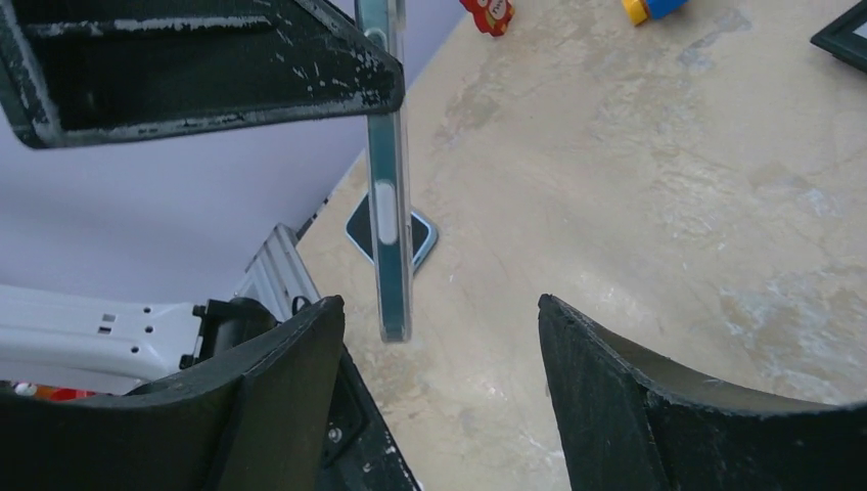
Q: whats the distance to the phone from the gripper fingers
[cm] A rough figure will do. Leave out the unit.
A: 32
